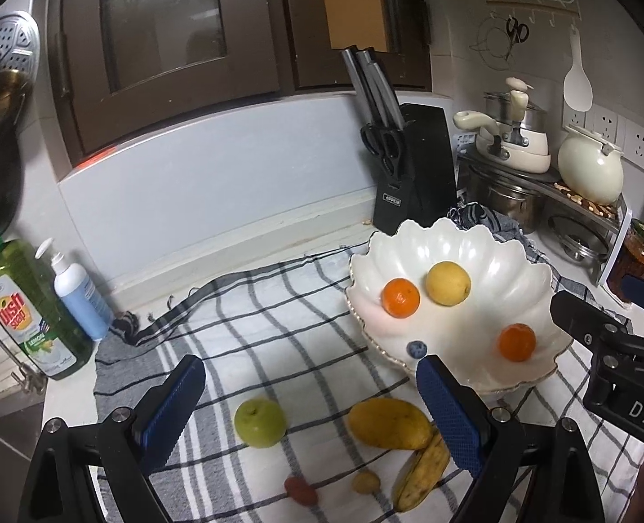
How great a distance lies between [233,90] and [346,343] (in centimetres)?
39.5

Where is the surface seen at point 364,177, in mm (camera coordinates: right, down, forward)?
(83, -164, 518)

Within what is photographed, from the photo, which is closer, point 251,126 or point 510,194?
point 251,126

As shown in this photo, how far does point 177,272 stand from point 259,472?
0.33 m

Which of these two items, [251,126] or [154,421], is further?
[251,126]

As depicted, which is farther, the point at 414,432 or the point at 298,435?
the point at 298,435

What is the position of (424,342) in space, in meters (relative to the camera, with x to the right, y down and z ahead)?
(0.120, 0.091, 0.295)

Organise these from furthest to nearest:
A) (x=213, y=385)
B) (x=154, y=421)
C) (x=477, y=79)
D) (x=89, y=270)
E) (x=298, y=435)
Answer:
(x=477, y=79), (x=89, y=270), (x=213, y=385), (x=298, y=435), (x=154, y=421)

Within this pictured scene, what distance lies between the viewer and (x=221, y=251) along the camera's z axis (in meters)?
0.43

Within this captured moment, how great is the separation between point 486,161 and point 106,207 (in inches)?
26.74

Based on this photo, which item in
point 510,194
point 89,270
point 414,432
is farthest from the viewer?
point 510,194

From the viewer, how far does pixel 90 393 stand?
254 millimetres

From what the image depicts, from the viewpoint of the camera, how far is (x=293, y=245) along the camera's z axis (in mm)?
494

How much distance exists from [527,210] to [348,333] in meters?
0.45

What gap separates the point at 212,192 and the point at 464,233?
392 mm

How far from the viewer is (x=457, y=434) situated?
65 millimetres

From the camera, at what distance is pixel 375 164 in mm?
514

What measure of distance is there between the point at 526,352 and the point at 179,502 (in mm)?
390

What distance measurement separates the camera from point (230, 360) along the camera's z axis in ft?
1.00

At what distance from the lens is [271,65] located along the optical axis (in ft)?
1.13

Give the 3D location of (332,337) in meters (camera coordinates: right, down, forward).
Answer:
(0.013, 0.092, 0.325)

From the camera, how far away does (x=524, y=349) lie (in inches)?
9.13

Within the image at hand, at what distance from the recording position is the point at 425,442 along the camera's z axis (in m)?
0.18
